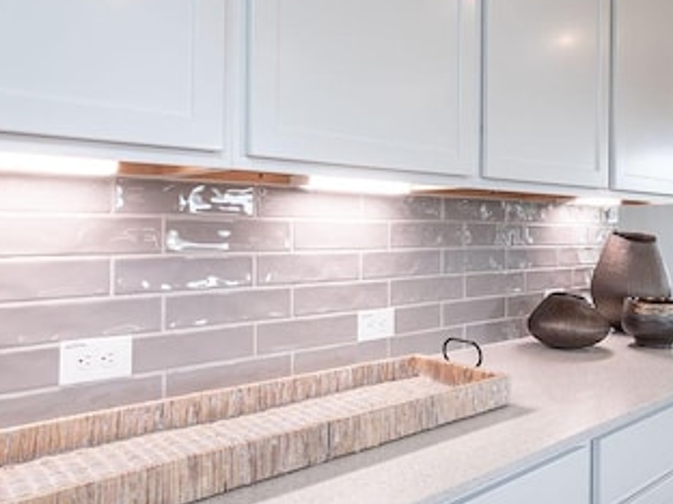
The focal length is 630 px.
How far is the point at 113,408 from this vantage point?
1.22 m

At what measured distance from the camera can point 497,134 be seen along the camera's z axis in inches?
58.0

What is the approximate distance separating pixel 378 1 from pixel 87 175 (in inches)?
25.1

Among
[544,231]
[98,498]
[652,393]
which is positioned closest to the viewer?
[98,498]

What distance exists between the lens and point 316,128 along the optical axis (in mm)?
1152

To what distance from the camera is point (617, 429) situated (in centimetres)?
128

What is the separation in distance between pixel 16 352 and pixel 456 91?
989 mm

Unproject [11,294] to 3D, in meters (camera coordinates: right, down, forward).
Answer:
(-0.53, 0.07, 1.15)

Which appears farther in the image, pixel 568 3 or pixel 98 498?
pixel 568 3

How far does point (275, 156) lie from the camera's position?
111 centimetres

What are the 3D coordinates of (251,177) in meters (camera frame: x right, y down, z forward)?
(-0.16, -0.15, 1.28)

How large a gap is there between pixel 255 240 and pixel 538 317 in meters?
0.91

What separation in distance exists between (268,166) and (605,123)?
1.16 m

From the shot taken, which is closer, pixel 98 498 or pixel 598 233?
pixel 98 498

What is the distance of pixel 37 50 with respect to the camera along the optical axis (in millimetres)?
894

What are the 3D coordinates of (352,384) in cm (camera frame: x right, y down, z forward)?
(5, 30, 147)

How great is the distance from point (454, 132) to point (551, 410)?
64 centimetres

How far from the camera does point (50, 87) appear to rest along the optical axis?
0.91m

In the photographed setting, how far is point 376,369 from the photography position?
151 centimetres

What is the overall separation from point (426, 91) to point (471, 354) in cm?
82

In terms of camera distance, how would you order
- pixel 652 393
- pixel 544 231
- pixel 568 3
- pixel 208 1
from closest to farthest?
1. pixel 208 1
2. pixel 652 393
3. pixel 568 3
4. pixel 544 231

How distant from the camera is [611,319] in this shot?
2.02m
